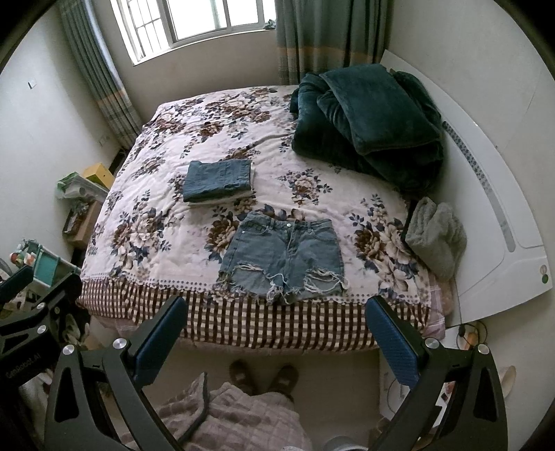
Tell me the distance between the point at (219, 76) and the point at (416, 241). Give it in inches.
81.3
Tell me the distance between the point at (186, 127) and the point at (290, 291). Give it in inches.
53.0
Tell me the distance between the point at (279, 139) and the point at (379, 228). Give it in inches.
29.2
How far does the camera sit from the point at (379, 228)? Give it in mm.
872
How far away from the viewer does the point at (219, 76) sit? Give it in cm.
157.2
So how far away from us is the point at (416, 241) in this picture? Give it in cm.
72.0
